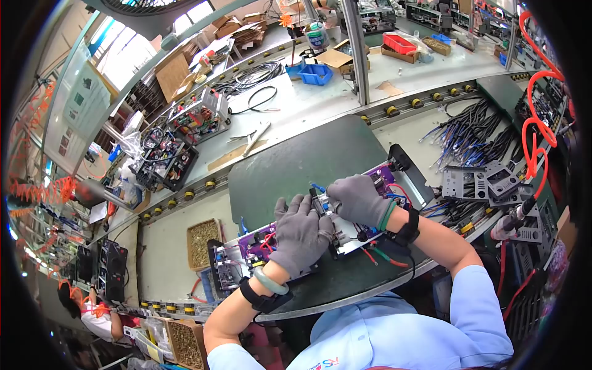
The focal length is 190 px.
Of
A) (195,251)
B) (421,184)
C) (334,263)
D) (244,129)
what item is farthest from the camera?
(244,129)

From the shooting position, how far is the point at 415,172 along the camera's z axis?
1.139ft

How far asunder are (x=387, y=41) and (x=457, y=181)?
87.8 centimetres

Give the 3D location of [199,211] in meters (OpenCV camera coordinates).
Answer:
(-0.455, 0.152, 0.830)

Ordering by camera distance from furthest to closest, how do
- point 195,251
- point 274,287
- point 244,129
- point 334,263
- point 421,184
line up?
point 244,129 → point 195,251 → point 334,263 → point 421,184 → point 274,287

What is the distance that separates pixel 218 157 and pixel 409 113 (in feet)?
2.971

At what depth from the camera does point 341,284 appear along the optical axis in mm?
442

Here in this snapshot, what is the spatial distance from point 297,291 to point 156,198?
3.093ft

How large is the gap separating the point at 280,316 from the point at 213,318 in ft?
0.884

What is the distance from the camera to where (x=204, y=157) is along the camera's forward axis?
88.3 cm

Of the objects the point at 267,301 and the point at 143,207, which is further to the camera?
the point at 143,207

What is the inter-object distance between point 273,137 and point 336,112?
284 mm

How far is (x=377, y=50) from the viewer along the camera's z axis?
34.49 inches

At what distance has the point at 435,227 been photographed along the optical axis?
24.9 centimetres

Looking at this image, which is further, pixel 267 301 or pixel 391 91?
pixel 391 91

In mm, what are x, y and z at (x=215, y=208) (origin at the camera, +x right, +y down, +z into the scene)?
(-357, 130, 808)

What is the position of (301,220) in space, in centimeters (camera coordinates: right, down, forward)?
(1.5, 7.0, 32.9)

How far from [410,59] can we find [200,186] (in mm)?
1316

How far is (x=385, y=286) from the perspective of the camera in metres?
0.401

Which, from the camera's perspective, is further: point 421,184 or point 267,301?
point 421,184

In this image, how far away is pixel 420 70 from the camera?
0.719 m

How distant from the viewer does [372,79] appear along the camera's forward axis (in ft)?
2.452

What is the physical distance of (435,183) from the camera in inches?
21.18
